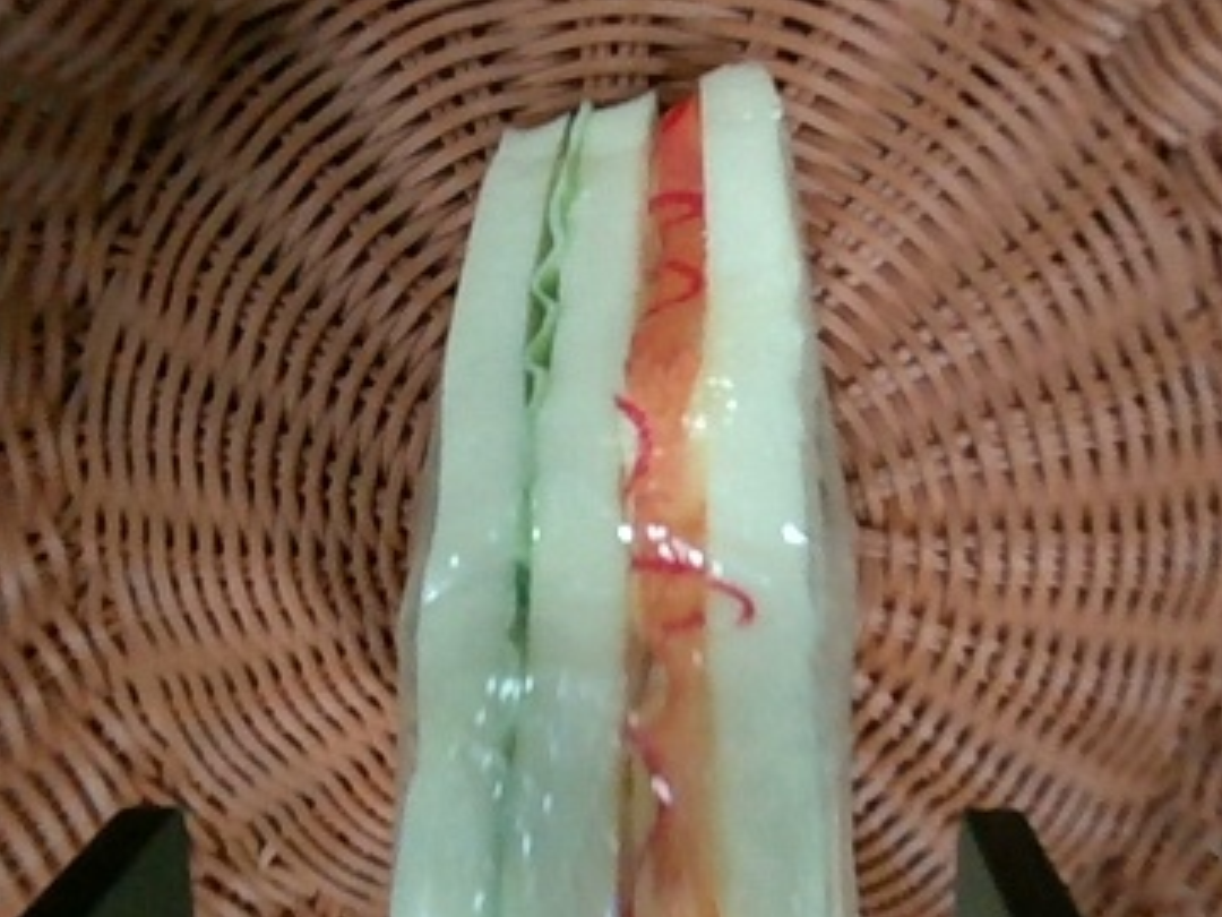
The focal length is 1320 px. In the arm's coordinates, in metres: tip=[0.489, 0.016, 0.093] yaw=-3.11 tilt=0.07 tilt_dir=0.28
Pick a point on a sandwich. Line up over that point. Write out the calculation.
Sandwich: at (622, 684)
Where the gripper would land: (600, 846)
Offset right in the image ≈ 0.005 m
Offset up in the image ≈ 0.026 m
Image right, in the arm's axes = (cos(yaw), sin(yaw)) = (cos(-3.11), sin(-3.11)) = (-1.000, -0.032)
Image up, in the arm's axes = (-sin(yaw), cos(yaw)) = (0.032, -1.000)
Move = offset right × image right + offset up × image up = 0.005 × (-1.000, -0.032) + 0.026 × (0.032, -1.000) = (-0.004, -0.026) m
Goal = tip + move = (0.489, 0.016) + (-0.004, -0.026) = (0.485, -0.010) m
Length of the move = √((-0.004)² + (-0.026)²) = 0.026 m
Lined up already (within 0.02 m)? 0.026 ≥ 0.02, so no
